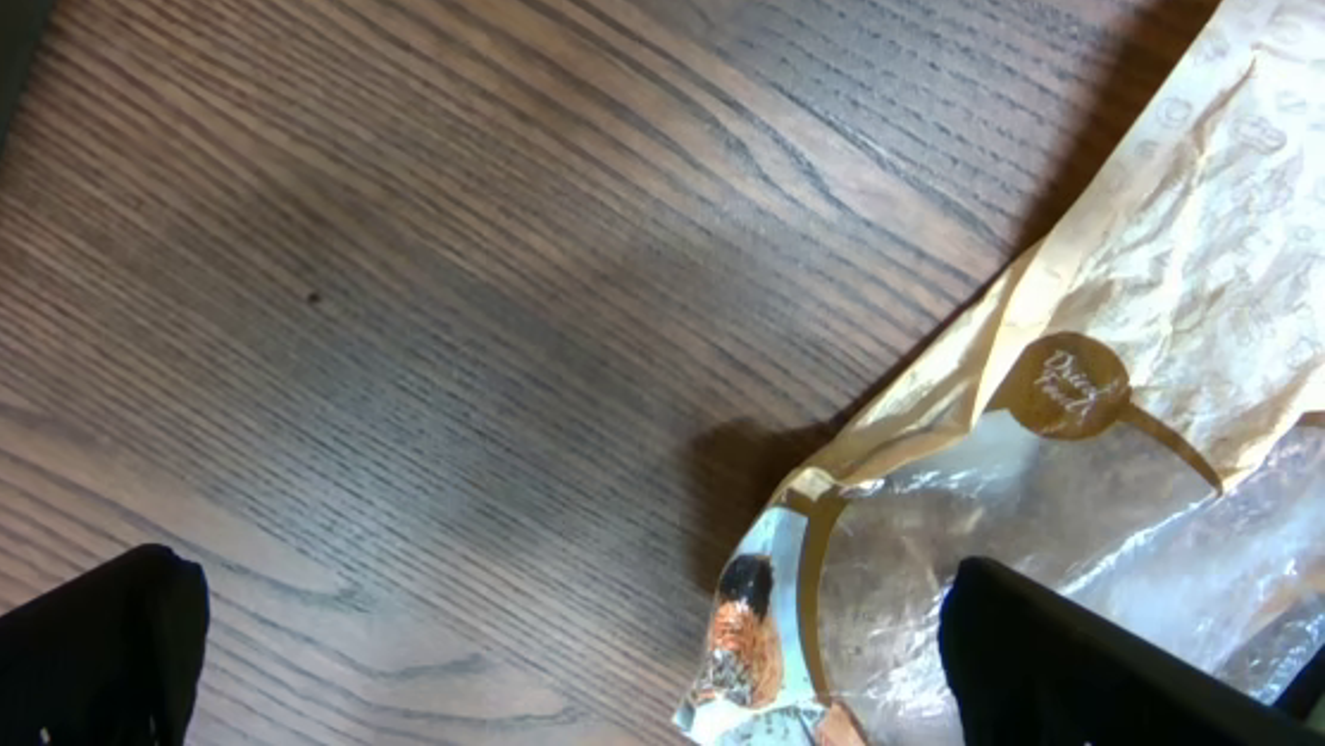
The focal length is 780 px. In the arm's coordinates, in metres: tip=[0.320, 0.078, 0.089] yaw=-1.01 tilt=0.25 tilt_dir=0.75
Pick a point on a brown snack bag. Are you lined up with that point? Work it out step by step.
Brown snack bag: at (1083, 446)
Spot straight below the gripper: (582, 371)
Offset right in the image ≈ 0.105 m
Offset up in the image ≈ -0.006 m
Image right, in the arm's axes = (cos(yaw), sin(yaw)) = (cos(-1.01), sin(-1.01)) = (0.532, -0.847)
Image up, in the arm's axes = (-sin(yaw), cos(yaw)) = (0.847, 0.532)
Move = offset right × image right + offset up × image up = 0.105 × (0.532, -0.847) + (-0.006) × (0.847, 0.532) = (0.051, -0.092) m
New position = tip + move = (0.320, 0.078) + (0.051, -0.092) = (0.371, -0.014) m
Length of the move = √(0.051² + (-0.092)²) = 0.105 m
Lined up (within 0.02 m)? 0.105 ≥ 0.02, so no
